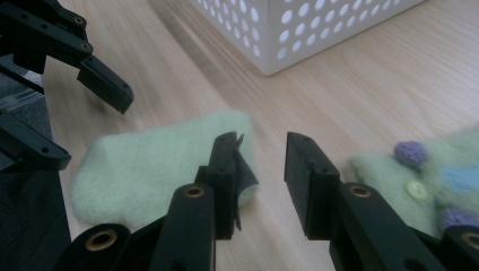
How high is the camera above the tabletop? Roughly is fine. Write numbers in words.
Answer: one hundred fifty-one millimetres
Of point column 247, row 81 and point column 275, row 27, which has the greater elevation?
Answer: point column 275, row 27
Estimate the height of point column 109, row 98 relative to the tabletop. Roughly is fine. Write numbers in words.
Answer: twenty-three millimetres
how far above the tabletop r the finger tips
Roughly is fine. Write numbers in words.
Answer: fifty-three millimetres
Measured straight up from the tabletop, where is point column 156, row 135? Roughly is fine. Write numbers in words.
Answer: eighteen millimetres
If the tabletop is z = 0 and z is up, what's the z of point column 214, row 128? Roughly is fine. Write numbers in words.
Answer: eighteen millimetres
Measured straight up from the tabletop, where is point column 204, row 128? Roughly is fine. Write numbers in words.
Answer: eighteen millimetres
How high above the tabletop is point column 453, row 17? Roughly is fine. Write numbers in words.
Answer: zero millimetres
